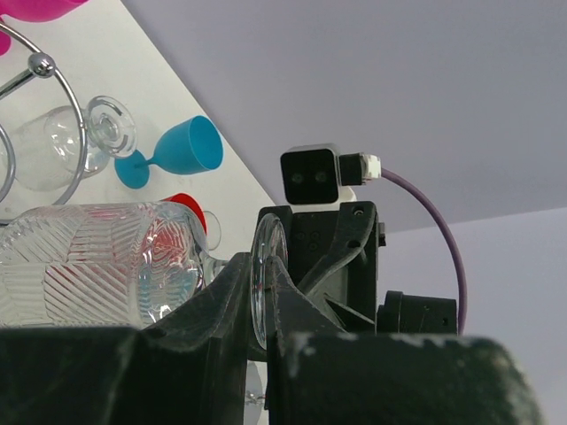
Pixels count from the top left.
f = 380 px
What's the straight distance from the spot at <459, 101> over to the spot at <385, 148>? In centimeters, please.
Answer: Roughly 19 centimeters.
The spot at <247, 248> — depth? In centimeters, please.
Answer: 95 centimeters from the camera.
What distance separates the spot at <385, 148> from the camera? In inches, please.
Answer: It's roughly 36 inches from the lens.
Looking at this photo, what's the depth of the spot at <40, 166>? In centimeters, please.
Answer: Close to 34 centimeters.
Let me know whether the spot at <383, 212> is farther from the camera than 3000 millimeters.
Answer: no
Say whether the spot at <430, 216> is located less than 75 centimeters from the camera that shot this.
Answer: no
